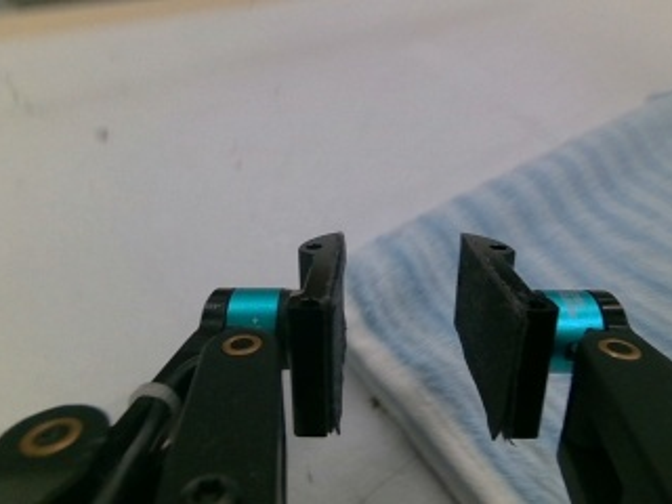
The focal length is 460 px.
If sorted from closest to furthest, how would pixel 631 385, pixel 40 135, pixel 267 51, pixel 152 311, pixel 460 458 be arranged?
pixel 631 385 → pixel 460 458 → pixel 152 311 → pixel 40 135 → pixel 267 51

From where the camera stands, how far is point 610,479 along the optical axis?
0.063m

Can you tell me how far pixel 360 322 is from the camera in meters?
0.148

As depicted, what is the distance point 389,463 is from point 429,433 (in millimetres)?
14

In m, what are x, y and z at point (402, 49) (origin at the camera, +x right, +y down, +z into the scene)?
(0.041, -0.124, 0.277)

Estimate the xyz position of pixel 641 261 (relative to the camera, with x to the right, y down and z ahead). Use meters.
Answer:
(0.126, 0.004, 0.181)

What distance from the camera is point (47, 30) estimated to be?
245 mm

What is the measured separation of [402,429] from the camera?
127mm

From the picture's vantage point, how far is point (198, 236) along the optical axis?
165 millimetres

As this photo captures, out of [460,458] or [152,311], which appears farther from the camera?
[152,311]

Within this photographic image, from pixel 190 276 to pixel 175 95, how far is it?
0.109 meters

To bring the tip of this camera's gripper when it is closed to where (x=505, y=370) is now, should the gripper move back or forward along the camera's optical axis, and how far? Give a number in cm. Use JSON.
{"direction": "back", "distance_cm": 3.7}

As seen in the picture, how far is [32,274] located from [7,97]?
104mm

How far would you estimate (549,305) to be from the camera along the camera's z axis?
0.073 m

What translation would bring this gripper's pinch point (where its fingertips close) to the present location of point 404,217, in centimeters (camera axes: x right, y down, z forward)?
(1.3, -2.1, 7.0)

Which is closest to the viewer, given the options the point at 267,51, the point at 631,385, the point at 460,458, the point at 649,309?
the point at 631,385

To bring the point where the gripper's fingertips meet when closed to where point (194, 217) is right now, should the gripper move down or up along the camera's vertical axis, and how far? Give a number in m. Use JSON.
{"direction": "up", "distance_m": 0.020}

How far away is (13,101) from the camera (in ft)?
0.666

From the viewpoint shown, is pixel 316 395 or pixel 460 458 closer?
pixel 316 395

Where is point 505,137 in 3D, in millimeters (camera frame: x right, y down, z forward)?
(86, -58, 228)

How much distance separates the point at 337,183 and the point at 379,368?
84 mm

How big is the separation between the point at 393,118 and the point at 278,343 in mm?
181

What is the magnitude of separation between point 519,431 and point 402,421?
60 mm

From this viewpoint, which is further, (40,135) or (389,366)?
(40,135)

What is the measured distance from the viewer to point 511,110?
0.246 metres

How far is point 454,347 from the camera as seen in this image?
146 millimetres

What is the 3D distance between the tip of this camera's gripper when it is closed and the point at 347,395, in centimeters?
4.1
